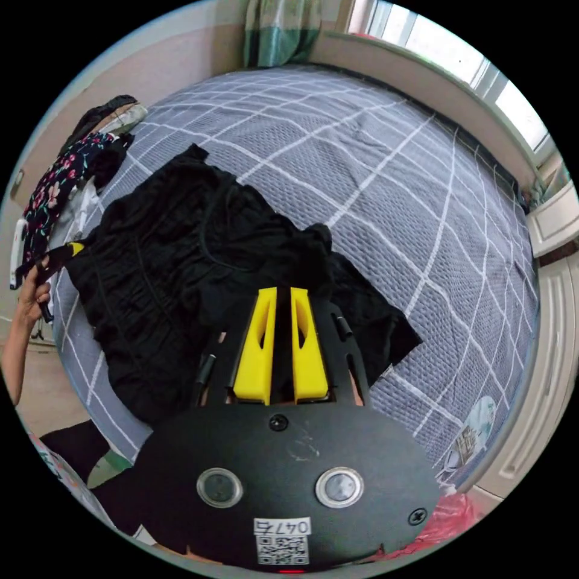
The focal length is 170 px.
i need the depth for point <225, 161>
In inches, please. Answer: Depth: 9 in.
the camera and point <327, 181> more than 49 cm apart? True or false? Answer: false
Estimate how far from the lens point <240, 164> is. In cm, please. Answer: The depth is 22 cm.
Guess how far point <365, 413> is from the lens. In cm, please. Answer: About 5 cm.
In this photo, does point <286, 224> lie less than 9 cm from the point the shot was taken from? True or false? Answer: false
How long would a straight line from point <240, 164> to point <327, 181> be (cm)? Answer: Around 14 cm, point to point.
